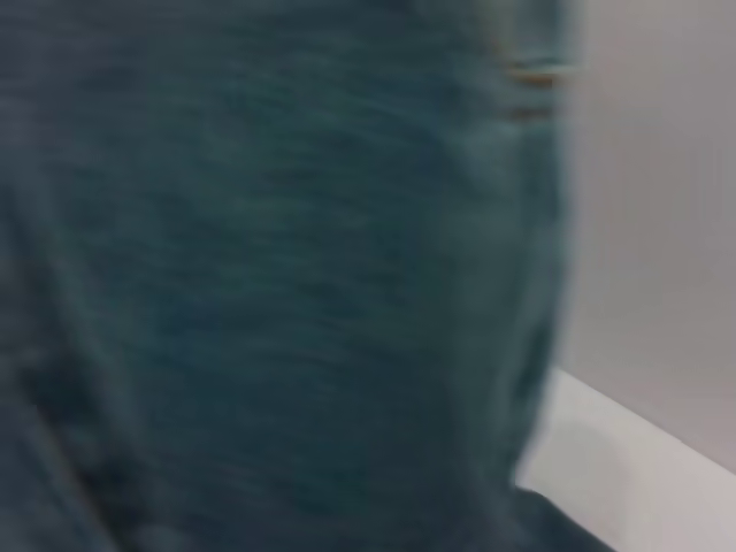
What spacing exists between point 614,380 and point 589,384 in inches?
0.57

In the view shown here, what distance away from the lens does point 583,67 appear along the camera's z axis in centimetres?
27.0

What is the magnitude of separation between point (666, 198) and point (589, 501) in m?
0.13

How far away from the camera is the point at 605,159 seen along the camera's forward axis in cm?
28.3

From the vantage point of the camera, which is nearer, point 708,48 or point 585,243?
point 708,48

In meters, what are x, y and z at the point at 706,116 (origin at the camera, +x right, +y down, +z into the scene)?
(0.117, -0.057, 0.249)

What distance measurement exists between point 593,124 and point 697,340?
10.0cm

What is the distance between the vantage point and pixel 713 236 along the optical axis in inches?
10.50

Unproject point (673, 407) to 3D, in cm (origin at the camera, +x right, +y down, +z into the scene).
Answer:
(13.4, 5.8, 31.6)

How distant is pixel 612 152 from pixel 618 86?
2.6 cm

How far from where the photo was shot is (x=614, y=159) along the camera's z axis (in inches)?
11.02

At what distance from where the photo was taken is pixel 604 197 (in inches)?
11.43

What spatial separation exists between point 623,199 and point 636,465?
117mm

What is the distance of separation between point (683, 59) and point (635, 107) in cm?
2.5

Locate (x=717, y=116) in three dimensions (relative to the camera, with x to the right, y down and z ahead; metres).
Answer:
(0.119, -0.056, 0.246)

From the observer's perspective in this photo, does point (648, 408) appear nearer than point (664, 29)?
No

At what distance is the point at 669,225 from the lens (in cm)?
27.7

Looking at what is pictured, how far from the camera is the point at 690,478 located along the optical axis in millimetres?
305

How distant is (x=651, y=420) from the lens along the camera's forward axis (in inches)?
12.89

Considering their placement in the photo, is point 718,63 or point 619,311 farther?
point 619,311

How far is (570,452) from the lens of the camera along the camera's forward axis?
30.9 centimetres
